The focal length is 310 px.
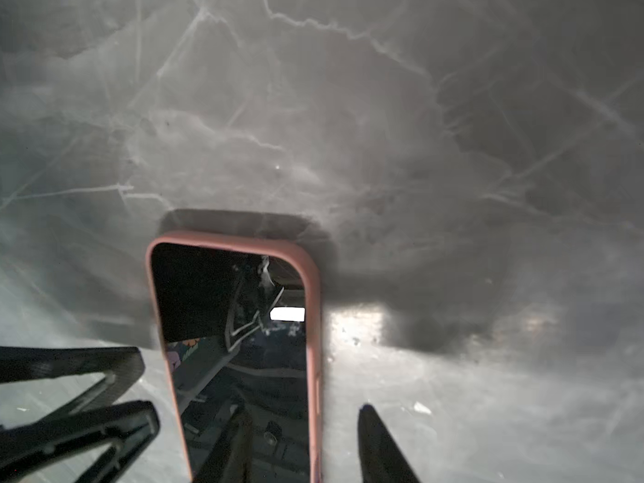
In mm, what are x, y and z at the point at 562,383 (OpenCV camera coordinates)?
(74, 42, 101)

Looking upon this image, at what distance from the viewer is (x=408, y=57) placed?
0.088m

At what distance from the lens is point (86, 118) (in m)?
0.126

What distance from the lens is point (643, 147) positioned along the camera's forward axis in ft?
0.262

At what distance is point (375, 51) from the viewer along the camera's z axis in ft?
0.294

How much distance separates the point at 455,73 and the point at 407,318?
0.072m

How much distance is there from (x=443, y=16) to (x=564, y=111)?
0.124ft

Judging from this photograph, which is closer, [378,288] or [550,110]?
[550,110]

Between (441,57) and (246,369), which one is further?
(246,369)

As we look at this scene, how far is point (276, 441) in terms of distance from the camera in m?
0.142

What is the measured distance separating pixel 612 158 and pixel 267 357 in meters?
0.120

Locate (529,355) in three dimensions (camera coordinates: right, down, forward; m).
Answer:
(0.064, 0.034, 0.102)

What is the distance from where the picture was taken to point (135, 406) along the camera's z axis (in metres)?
0.109

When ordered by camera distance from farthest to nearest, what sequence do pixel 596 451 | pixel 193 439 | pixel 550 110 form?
pixel 193 439 > pixel 596 451 > pixel 550 110

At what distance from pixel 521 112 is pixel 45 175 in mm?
198

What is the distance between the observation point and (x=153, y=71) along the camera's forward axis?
0.111m

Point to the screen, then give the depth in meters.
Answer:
(223,303), 0.123 meters

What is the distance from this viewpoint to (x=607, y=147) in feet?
0.269
